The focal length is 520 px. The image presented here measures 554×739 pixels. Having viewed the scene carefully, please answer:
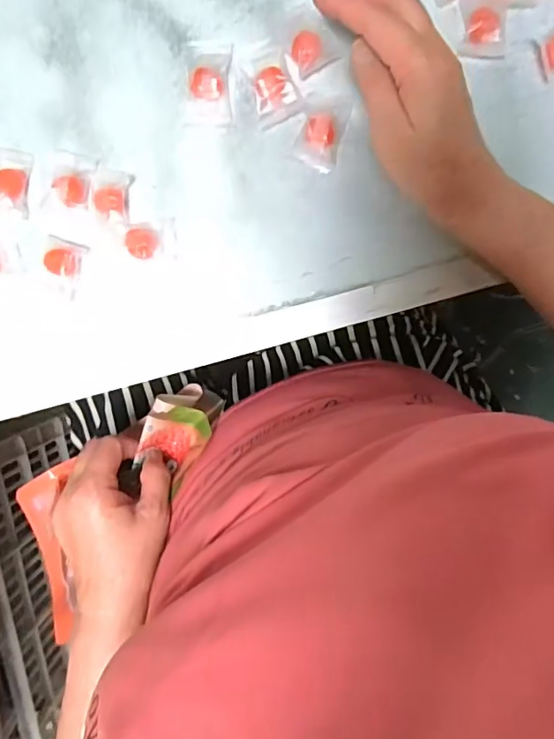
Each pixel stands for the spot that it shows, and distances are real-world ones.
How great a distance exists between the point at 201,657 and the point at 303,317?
0.753ft

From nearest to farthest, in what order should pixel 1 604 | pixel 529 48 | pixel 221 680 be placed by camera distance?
pixel 221 680 → pixel 529 48 → pixel 1 604

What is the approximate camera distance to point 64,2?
0.359m

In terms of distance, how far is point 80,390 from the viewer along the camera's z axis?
0.383m

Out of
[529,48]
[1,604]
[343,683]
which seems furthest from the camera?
[1,604]

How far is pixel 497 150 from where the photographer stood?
1.222 feet

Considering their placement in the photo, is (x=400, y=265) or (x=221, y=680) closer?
(x=221, y=680)

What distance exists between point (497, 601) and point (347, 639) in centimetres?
5.8

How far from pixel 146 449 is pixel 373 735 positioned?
28.7 centimetres

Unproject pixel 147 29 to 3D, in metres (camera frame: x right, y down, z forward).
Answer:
(-0.090, -0.237, 0.360)

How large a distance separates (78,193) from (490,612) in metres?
0.351

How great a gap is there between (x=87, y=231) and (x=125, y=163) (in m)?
0.056

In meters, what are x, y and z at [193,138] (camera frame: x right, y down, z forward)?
(-0.059, -0.164, 0.367)

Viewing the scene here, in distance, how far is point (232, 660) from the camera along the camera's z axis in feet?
0.714

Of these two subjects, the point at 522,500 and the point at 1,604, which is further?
the point at 1,604

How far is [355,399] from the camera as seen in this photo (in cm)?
37.4

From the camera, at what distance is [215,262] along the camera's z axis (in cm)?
37.7

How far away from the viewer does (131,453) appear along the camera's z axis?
0.408 m

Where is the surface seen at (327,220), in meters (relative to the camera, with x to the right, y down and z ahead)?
(0.036, -0.107, 0.372)

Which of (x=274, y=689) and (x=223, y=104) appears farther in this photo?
(x=223, y=104)

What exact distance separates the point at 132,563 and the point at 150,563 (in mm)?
12

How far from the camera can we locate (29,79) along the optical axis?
363 mm

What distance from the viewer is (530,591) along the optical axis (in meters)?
0.174
